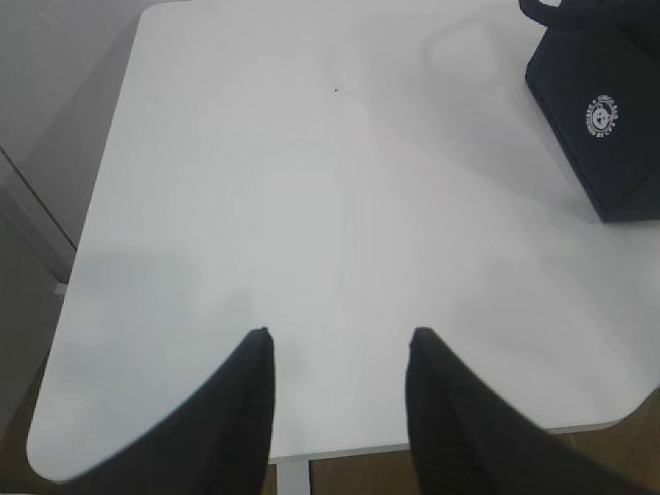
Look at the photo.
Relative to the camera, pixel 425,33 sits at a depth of 0.624 m.
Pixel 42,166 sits 0.821 m from the camera.
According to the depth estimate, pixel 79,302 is 0.407 m from the camera.
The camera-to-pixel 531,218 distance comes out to 0.445 m.
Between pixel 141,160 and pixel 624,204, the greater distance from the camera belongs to pixel 141,160.
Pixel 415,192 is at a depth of 0.468 m.
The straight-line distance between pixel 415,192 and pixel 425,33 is 0.261 m.
